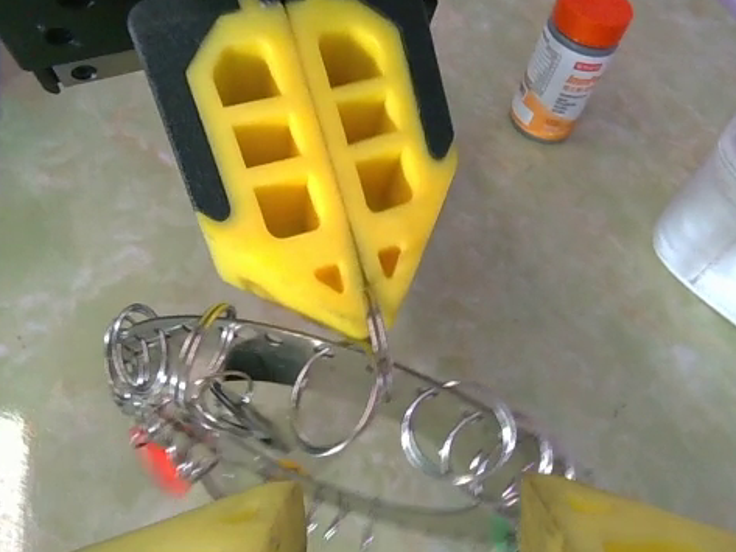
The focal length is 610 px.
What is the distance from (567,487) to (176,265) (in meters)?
0.312

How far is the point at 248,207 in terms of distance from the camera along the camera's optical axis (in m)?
0.108

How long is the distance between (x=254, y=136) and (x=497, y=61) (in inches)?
18.18

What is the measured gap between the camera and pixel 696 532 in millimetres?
69

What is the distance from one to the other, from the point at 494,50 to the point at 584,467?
0.366 m

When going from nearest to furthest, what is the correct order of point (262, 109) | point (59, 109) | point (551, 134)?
point (262, 109), point (59, 109), point (551, 134)

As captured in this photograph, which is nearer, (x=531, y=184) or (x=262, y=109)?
(x=262, y=109)

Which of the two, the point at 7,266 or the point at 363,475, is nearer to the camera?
the point at 363,475

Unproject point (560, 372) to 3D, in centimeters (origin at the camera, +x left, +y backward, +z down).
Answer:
(-11.5, -35.7, 5.8)

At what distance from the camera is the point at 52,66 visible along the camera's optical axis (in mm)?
133

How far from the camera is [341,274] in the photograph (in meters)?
0.114

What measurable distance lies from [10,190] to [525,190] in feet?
1.102

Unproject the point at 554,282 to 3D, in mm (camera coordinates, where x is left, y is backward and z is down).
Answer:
(-123, -394, 4)

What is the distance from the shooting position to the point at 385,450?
1.037 ft

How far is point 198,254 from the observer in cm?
36.6

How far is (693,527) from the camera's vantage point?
0.070m

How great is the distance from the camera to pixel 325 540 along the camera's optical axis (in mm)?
289

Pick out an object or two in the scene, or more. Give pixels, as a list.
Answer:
- keyring (329, 451)
